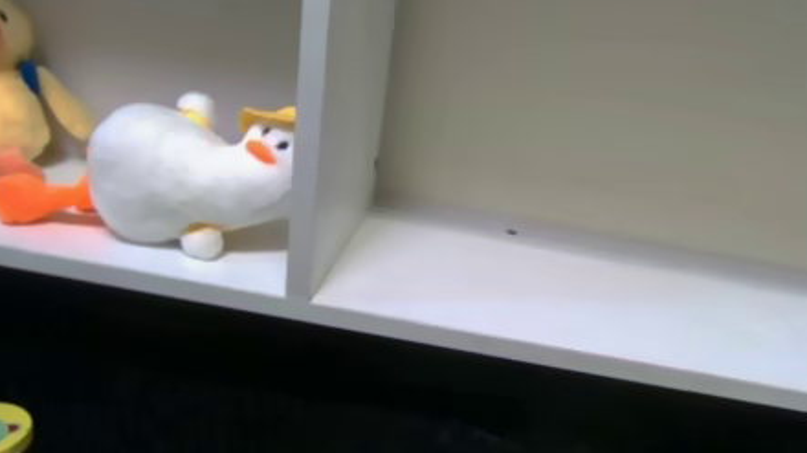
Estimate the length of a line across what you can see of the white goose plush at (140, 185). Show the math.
Real size ≈ 7.5 cm
Edges: (132, 240), (153, 104)
Size in the image = √((153 − 132)² + (240 − 104)²) = 138 px
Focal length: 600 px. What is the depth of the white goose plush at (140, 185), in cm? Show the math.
Depth = focal length × real size / size in the image = 600 × 7.5 / 138 = 32.6 cm
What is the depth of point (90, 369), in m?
0.372
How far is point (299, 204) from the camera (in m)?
0.285
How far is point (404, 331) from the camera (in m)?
0.314
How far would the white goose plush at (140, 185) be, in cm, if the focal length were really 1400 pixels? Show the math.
Depth = focal length × real size / size in the image = 1400 × 7.5 / 138 = 76.1 cm
